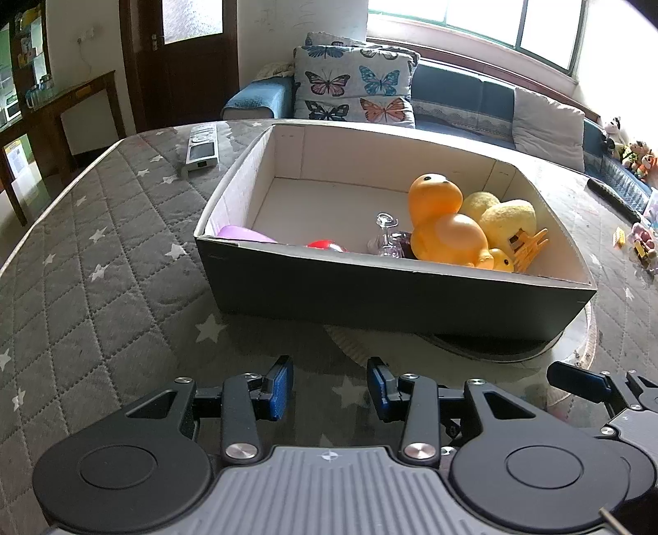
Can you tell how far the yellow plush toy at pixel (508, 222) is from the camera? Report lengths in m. Close to 0.227 m.
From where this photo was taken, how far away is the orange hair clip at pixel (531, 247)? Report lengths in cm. The depth is 22.1 cm.
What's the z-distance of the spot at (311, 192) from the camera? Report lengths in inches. Roughly 12.2 in from the viewpoint.
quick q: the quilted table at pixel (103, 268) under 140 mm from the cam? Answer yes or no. No.
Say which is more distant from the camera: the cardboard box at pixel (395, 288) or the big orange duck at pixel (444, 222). The big orange duck.
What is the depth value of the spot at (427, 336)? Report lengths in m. The depth is 0.211 m.
